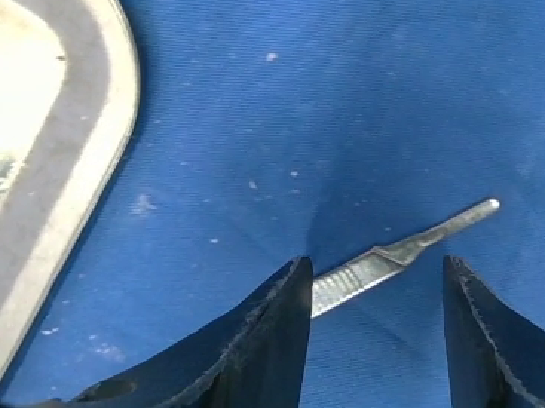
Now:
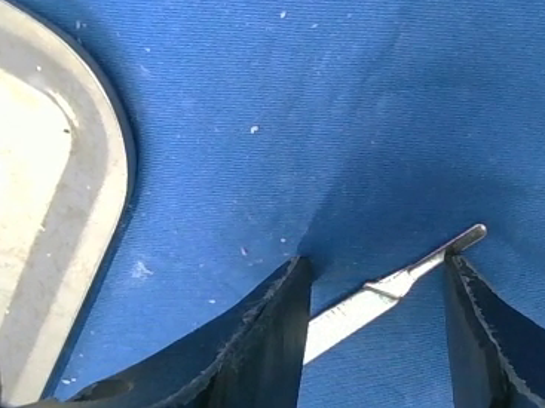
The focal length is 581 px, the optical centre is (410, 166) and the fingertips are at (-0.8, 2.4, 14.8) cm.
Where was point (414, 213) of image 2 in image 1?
[426, 147]
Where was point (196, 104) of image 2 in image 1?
[214, 28]
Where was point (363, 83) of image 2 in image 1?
[383, 13]
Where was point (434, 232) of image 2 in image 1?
[445, 169]
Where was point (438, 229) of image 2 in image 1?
[449, 166]
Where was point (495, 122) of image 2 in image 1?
[507, 55]
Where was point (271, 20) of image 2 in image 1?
out of view
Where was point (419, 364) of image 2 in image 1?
[422, 310]
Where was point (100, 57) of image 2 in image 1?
out of view
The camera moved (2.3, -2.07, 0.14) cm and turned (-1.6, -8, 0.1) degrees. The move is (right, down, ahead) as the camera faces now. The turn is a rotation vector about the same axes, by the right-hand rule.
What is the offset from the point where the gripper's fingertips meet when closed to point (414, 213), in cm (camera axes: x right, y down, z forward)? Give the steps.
Same point in image 1: (426, 147)
Lens distortion: small
With the camera's turn undone = (426, 147) rotated by (1.6, 8, -0.1) degrees = (508, 130)
Parallax in x = 508 - 414 = 94 px
Pixels from centre = 508 - 410 = 98 px
Depth = (focal length * move right - pixels from centre * move ahead) / parallax = (581 * 2.3 - 98 * 0.14) / 94 = (1336.3 - 13.72) / 94 = 1322.58 / 94 = 14.1 cm
Right of the camera = (x - centre x) * depth / focal length = (414 - 410) * 14.1 / 581 = 0.1 cm
Down from the camera = (y - centre y) * depth / focal length = (213 - 166) * 14.1 / 581 = 1.1 cm
Offset = (right, down, depth) - fingertips = (0.1, 1.1, 14.1) - (-0.8, 2.4, 14.8) = (0.9, -1.3, -0.7) cm
Between the fingers? maybe
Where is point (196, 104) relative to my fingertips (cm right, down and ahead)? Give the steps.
Same point in image 1: (214, 28)
Lens distortion: small
With the camera's turn undone = (214, 28) rotated by (1.6, 8, -0.1) degrees = (300, 16)
Parallax in x = 300 - 196 = 104 px
Pixels from centre = 300 - 410 = -110 px
Depth = (focal length * move right - pixels from centre * move ahead) / parallax = (581 * 2.3 - (-110) * 0.14) / 104 = (1336.3 - (-15.4)) / 104 = 1351.7 / 104 = 13.0 cm
Right of the camera = (x - centre x) * depth / focal length = (196 - 410) * 13.0 / 581 = -4.8 cm
Down from the camera = (y - centre y) * depth / focal length = (104 - 166) * 13.0 / 581 = -1.4 cm
Offset = (right, down, depth) - fingertips = (-4.8, -1.4, 13.0) - (-0.8, 2.4, 14.8) = (-4.0, -3.8, -1.8) cm
Between the fingers? no
